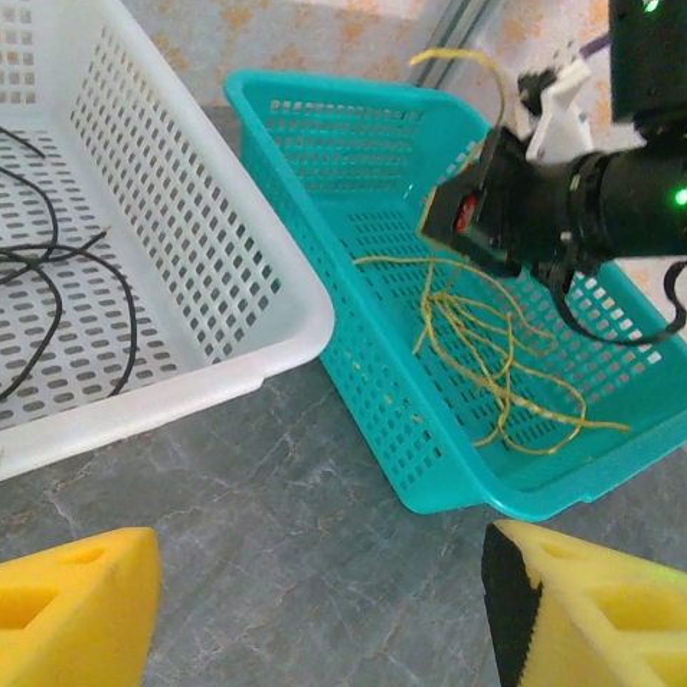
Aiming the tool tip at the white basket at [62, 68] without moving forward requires 19.2 cm to the left and 7.4 cm up.
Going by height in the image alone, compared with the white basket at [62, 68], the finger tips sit lower.
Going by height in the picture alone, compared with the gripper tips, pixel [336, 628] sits lower.
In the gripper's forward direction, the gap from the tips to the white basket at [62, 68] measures 39.1 cm.
